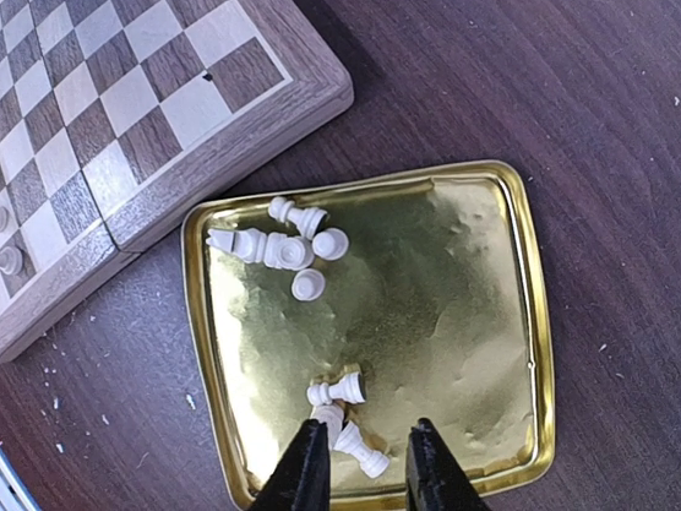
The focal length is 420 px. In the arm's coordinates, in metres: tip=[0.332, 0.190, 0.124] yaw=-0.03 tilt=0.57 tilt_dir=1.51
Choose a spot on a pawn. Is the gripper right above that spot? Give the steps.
Pawn: pixel (348, 389)
Spot straight below the gripper: (363, 357)
Gap right in the image ≈ -0.008 m
Gap up in the image ≈ -0.014 m
Image right, in the arm's axes = (cos(yaw), sin(yaw)) = (cos(-0.03), sin(-0.03)) = (1.000, -0.030)
Image up, in the arm's axes = (-sin(yaw), cos(yaw)) = (0.030, 1.000)
Move = gap right × image right + gap up × image up = -0.008 × (1.000, -0.030) + (-0.014) × (0.030, 1.000) = (-0.008, -0.014) m
New position = tip + move = (0.332, 0.190) + (-0.008, -0.014) = (0.324, 0.176) m
Length of the move = √((-0.008)² + (-0.014)²) = 0.016 m
Lined up (within 0.02 m)? 0.016 < 0.02, so yes
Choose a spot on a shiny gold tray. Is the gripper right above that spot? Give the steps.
Shiny gold tray: pixel (432, 303)
Spot straight below the gripper: (363, 357)
Gap right in the image ≈ 0.036 m
Gap up in the image ≈ 0.026 m
Image right, in the arm's axes = (cos(yaw), sin(yaw)) = (cos(-0.03), sin(-0.03)) = (1.000, -0.030)
Image up, in the arm's axes = (-sin(yaw), cos(yaw)) = (0.030, 1.000)
Move = gap right × image right + gap up × image up = 0.036 × (1.000, -0.030) + 0.026 × (0.030, 1.000) = (0.037, 0.025) m
New position = tip + move = (0.332, 0.190) + (0.037, 0.025) = (0.369, 0.215) m
Length of the move = √(0.037² + 0.025²) = 0.045 m
Lined up (within 0.02 m)? 0.045 ≥ 0.02, so no
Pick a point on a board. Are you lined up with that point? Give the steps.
Board: pixel (141, 66)
Spot straight below the gripper: (363, 357)
Gap right in the image ≈ -0.117 m
Gap up in the image ≈ 0.150 m
Image right, in the arm's axes = (cos(yaw), sin(yaw)) = (cos(-0.03), sin(-0.03)) = (1.000, -0.030)
Image up, in the arm's axes = (-sin(yaw), cos(yaw)) = (0.030, 1.000)
Move = gap right × image right + gap up × image up = -0.117 × (1.000, -0.030) + 0.150 × (0.030, 1.000) = (-0.113, 0.154) m
New position = tip + move = (0.332, 0.190) + (-0.113, 0.154) = (0.219, 0.344) m
Length of the move = √((-0.113)² + 0.154²) = 0.191 m
Lined up (within 0.02 m)? 0.191 ≥ 0.02, so no
